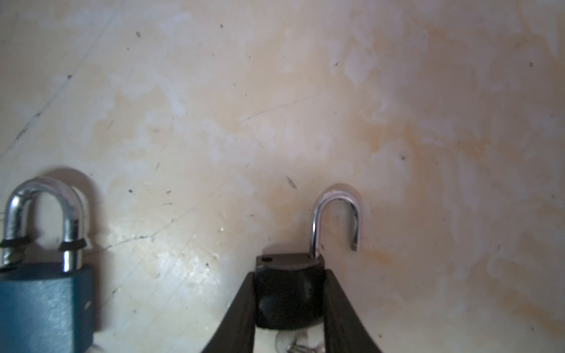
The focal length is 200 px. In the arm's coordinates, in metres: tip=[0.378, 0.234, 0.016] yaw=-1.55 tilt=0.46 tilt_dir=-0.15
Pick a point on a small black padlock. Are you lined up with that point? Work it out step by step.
Small black padlock: pixel (289, 275)
Spot straight below the gripper: (283, 285)
Error right in the image ≈ 0.001 m
Error up in the image ≈ 0.010 m
Image right, in the arm's axes = (cos(yaw), sin(yaw)) = (cos(-1.55), sin(-1.55)) = (0.021, -1.000)
Image up, in the arm's axes = (-sin(yaw), cos(yaw)) = (1.000, 0.021)
Move = error right * image right + error up * image up = 0.001 * (0.021, -1.000) + 0.010 * (1.000, 0.021) = (0.010, -0.001) m
Target = tip + move = (0.378, 0.234) + (0.010, -0.001) = (0.388, 0.233) m
Distance to move = sqrt(0.010^2 + (-0.001)^2) = 0.010 m
Lined up (within 0.02 m)? 0.010 < 0.02, so yes
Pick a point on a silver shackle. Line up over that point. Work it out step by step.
Silver shackle: pixel (69, 244)
Spot straight below the gripper: (283, 285)
Error right in the image ≈ -0.090 m
Error up in the image ≈ 0.023 m
Image right, in the arm's axes = (cos(yaw), sin(yaw)) = (cos(-1.55), sin(-1.55)) = (0.021, -1.000)
Image up, in the arm's axes = (-sin(yaw), cos(yaw)) = (1.000, 0.021)
Move = error right * image right + error up * image up = -0.090 * (0.021, -1.000) + 0.023 * (1.000, 0.021) = (0.021, 0.090) m
Target = tip + move = (0.378, 0.234) + (0.021, 0.090) = (0.399, 0.324) m
Distance to move = sqrt(0.021^2 + 0.090^2) = 0.092 m
Lined up before moving (within 0.02 m)? 0.092 >= 0.02, so no
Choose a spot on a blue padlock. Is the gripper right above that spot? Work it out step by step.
Blue padlock: pixel (56, 281)
Spot straight below the gripper: (283, 285)
Error right in the image ≈ -0.092 m
Error up in the image ≈ 0.010 m
Image right, in the arm's axes = (cos(yaw), sin(yaw)) = (cos(-1.55), sin(-1.55)) = (0.021, -1.000)
Image up, in the arm's axes = (-sin(yaw), cos(yaw)) = (1.000, 0.021)
Move = error right * image right + error up * image up = -0.092 * (0.021, -1.000) + 0.010 * (1.000, 0.021) = (0.008, 0.092) m
Target = tip + move = (0.378, 0.234) + (0.008, 0.092) = (0.386, 0.326) m
Distance to move = sqrt(0.008^2 + 0.092^2) = 0.092 m
Lined up (within 0.02 m)? 0.092 >= 0.02, so no
